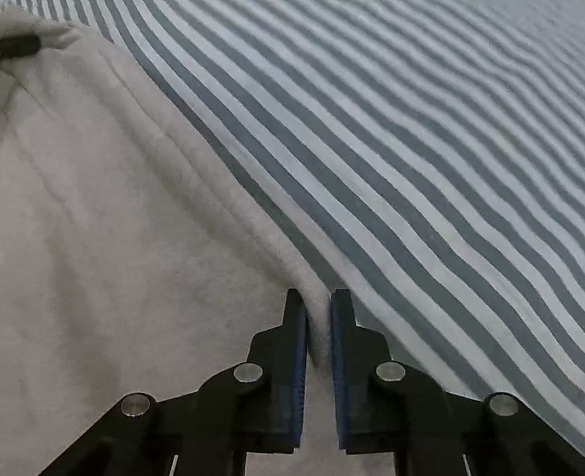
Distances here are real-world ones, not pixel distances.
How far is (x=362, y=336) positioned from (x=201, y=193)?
11.8cm

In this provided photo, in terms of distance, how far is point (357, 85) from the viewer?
0.215 meters

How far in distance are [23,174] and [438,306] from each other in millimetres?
272

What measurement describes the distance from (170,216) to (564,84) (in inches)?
11.03

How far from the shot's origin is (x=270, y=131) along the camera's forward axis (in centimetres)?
21.3

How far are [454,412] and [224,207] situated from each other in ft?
0.454

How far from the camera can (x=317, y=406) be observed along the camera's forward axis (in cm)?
14.5

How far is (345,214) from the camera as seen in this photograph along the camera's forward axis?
19.0 centimetres

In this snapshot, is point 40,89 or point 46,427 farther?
point 40,89

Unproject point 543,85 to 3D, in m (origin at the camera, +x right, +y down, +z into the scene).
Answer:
(0.176, -0.105, 0.198)

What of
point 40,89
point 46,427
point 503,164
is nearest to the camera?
point 46,427

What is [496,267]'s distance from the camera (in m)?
0.169

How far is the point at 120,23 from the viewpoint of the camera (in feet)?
0.917

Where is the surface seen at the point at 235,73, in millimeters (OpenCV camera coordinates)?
(-41, -111, 232)

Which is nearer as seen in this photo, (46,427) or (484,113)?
(46,427)

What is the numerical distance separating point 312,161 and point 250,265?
0.071m

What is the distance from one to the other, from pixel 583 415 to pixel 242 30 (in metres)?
0.340

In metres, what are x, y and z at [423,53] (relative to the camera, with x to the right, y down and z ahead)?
(0.090, -0.126, 0.218)

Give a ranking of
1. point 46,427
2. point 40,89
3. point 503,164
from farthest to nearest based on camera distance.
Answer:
point 40,89
point 503,164
point 46,427

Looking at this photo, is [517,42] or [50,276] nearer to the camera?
[50,276]

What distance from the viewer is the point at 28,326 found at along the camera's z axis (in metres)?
0.166

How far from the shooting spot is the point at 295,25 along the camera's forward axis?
24.1 cm

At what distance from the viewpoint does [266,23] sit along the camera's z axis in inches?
9.69
